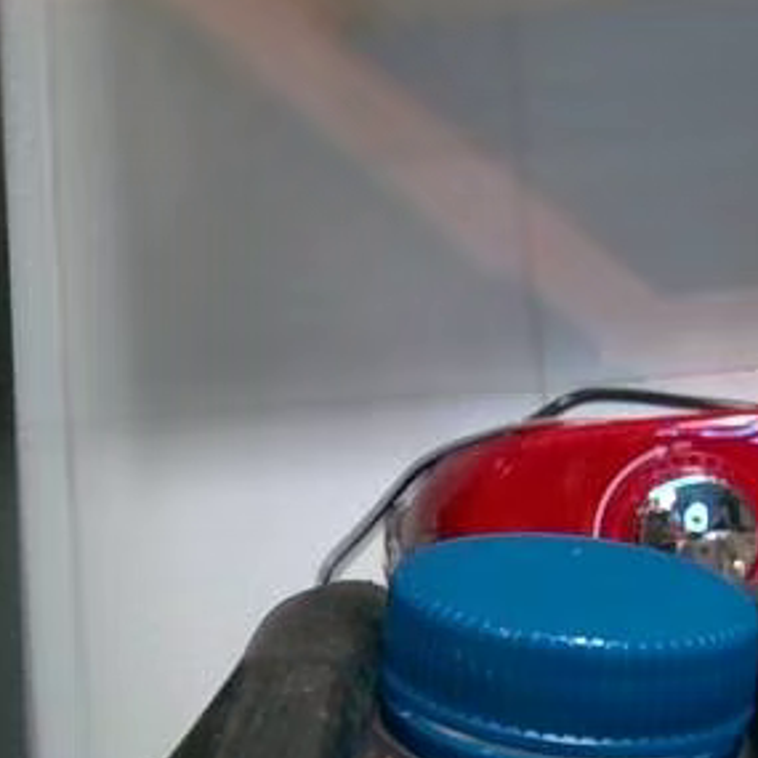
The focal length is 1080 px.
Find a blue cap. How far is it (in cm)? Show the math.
Position in the image: (559, 668)
Edges: (384, 648), (753, 695)
Apparent span = sqrt((753 - 384)^2 + (695 - 648)^2) = 372 px
Actual span ≈ 2.8 cm
Depth = focal length * actual span / apparent span = 1080 * 2.8 / 372 = 8.1 cm
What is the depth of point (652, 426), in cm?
42.0
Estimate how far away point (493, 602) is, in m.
0.078
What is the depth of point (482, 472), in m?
0.431
